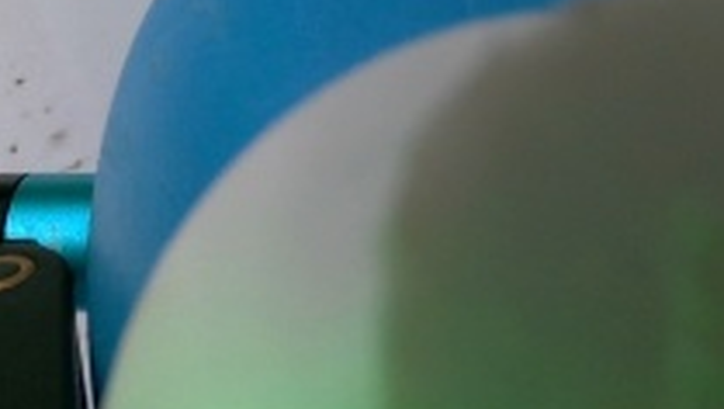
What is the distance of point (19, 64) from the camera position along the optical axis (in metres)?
0.234

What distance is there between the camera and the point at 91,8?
23.3 cm

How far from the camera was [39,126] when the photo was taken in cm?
23.5

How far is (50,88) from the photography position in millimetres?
234
